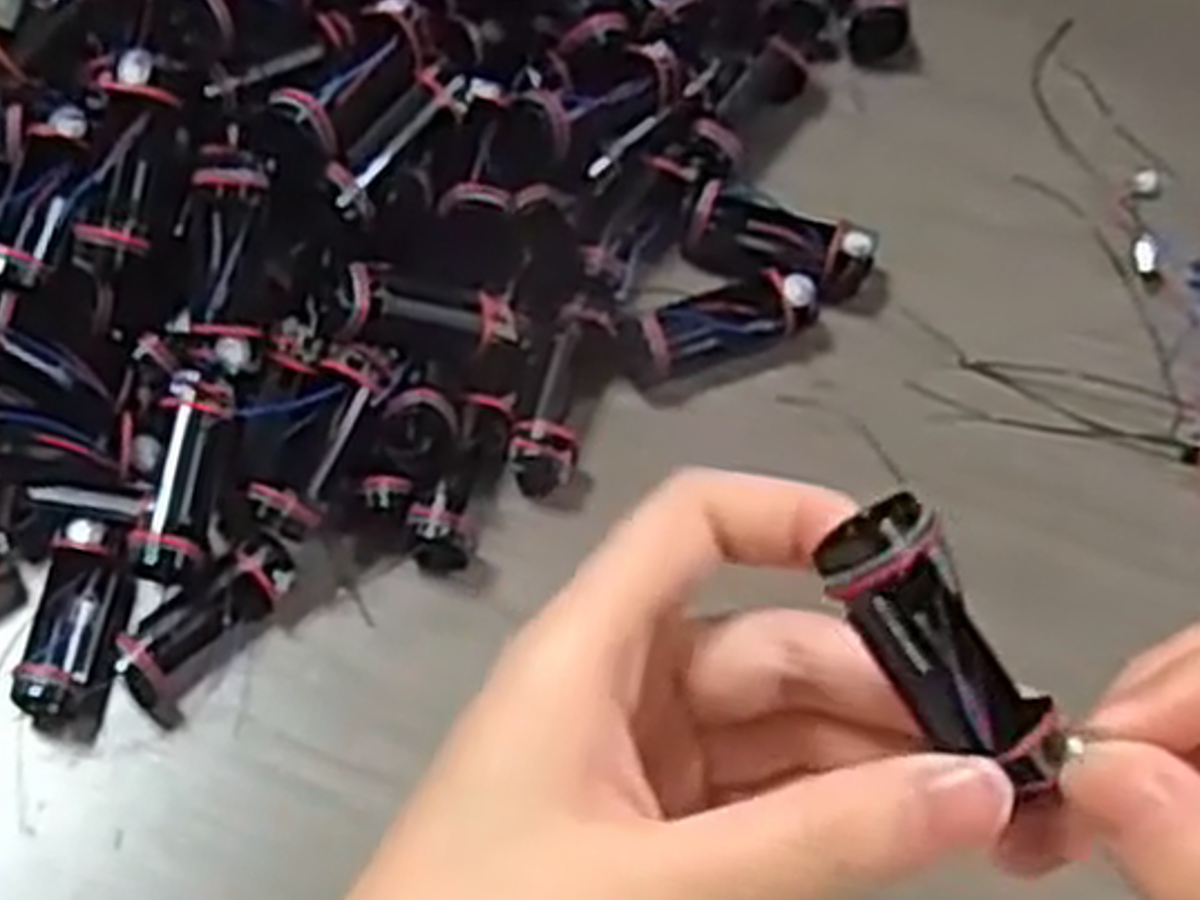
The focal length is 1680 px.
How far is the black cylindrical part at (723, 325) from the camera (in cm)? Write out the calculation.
Opposite edges: (625, 359), (821, 302)
True span: about 5.1 cm
Apparent span = sqrt((821 - 625)^2 + (359 - 302)^2) = 204 px
Depth = focal length * true span / apparent span = 1680 * 5.1 / 204 = 42.0 cm
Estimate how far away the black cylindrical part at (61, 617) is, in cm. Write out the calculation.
Opposite edges: (102, 521), (44, 735)
True span: about 5.3 cm
Apparent span = sqrt((102 - 44)^2 + (735 - 521)^2) = 222 px
Depth = focal length * true span / apparent span = 1680 * 5.3 / 222 = 40.1 cm
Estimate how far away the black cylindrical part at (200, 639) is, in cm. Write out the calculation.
Opposite edges: (277, 541), (132, 702)
True span: about 5.1 cm
Apparent span = sqrt((277 - 132)^2 + (702 - 541)^2) = 217 px
Depth = focal length * true span / apparent span = 1680 * 5.1 / 217 = 39.5 cm
